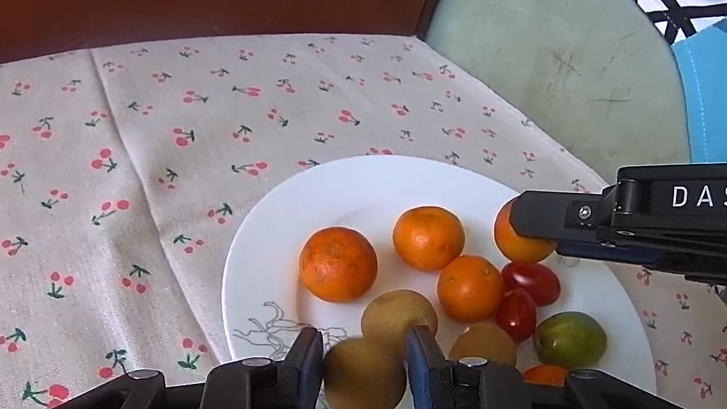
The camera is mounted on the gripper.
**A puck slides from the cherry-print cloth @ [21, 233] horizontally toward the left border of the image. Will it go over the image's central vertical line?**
No

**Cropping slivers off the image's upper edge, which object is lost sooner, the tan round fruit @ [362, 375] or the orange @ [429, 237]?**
The orange

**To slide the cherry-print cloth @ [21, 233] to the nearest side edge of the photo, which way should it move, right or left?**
Left

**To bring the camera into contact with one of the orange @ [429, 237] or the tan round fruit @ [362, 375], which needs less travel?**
The tan round fruit

